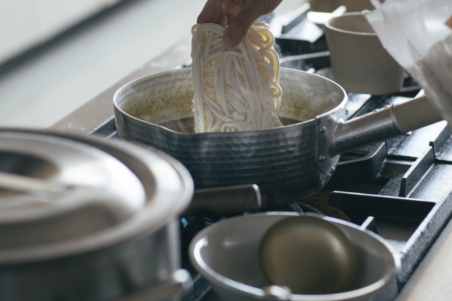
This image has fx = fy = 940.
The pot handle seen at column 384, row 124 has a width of 2.7 centimeters.
